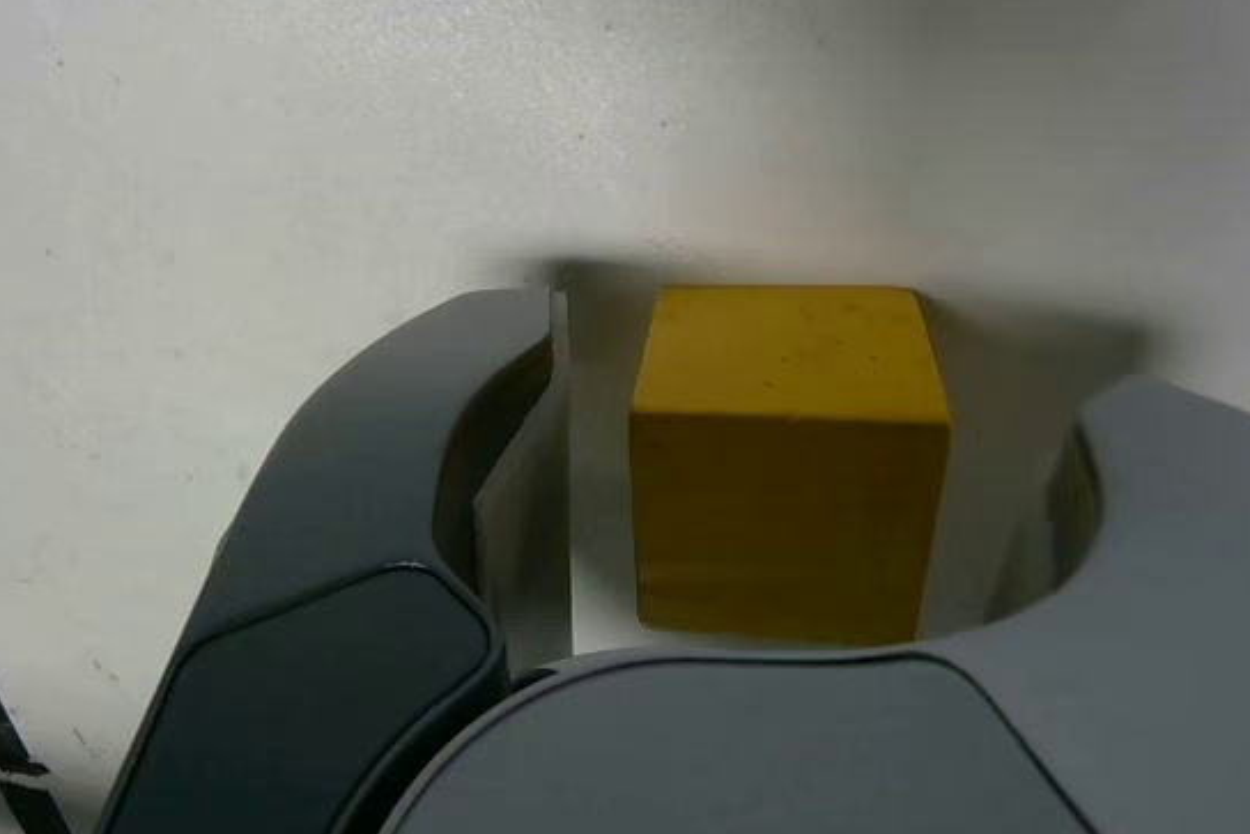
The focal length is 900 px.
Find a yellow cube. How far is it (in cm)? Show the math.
Location: (789, 421)
Endpoints: (633, 466), (943, 466)
Span in the image = 943 − 633 = 310 px
Real span ≈ 3.7 cm
Distance = focal length × real span ÷ span in the image = 900 × 3.7 ÷ 310 = 10.7 cm
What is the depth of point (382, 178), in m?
0.143
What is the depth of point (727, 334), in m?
0.125
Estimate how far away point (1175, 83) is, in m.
0.111
